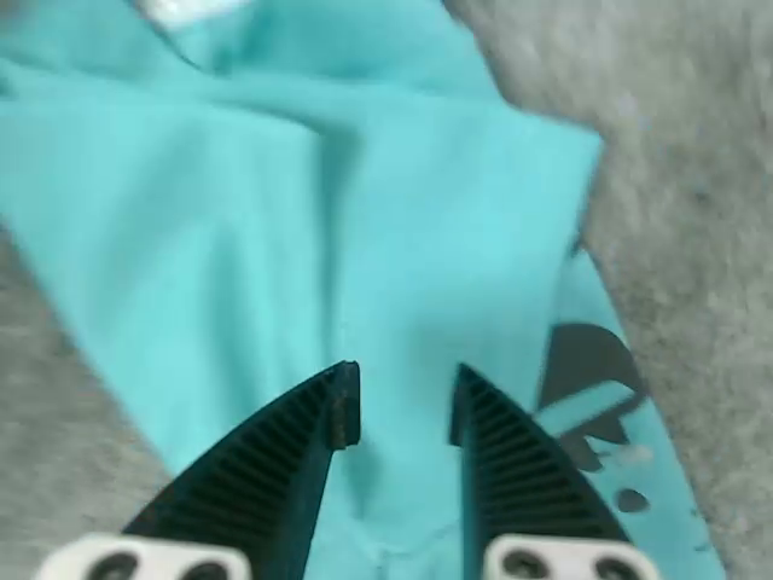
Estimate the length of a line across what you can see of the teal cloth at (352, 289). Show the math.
Real size ≈ 15.5 cm
Opposite edges: (44, 289), (603, 289)
Size in pixels = 603 - 44 = 559 px
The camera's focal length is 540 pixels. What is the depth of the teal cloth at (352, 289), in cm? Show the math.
Depth = focal length × real size / size in pixels = 540 × 15.5 / 559 = 15.0 cm
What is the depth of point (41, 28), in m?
0.128
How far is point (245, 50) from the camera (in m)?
0.132
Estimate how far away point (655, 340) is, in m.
0.163
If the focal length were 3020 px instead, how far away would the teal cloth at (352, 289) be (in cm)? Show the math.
Depth = focal length × real size / size in pixels = 3020 × 15.5 / 559 = 83.7 cm
